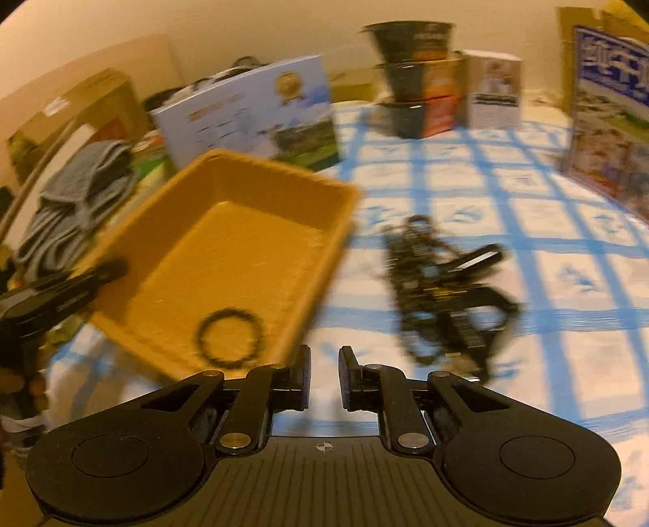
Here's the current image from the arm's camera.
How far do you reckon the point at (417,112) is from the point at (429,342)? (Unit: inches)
Around 19.3 in
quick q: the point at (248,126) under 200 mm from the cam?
No
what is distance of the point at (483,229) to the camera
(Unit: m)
Around 0.327 m
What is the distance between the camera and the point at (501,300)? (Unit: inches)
Around 8.9 in
